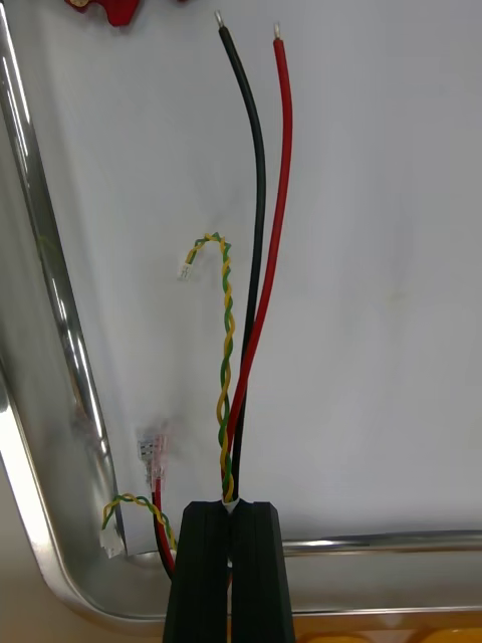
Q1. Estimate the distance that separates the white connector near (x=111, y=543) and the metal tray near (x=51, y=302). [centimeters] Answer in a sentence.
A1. I get 10.8 centimeters.

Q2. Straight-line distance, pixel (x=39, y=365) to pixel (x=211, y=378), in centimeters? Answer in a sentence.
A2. My estimate is 6.2 centimeters.

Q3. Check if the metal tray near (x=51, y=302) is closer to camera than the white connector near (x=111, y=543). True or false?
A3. True

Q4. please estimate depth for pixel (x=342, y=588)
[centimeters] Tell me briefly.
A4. Depth: 16.0 centimeters.

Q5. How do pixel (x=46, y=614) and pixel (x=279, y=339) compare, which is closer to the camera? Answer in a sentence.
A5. It looks like pixel (x=279, y=339) is nearer.

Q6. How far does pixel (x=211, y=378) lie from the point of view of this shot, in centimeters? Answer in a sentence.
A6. That's 15.4 centimeters.

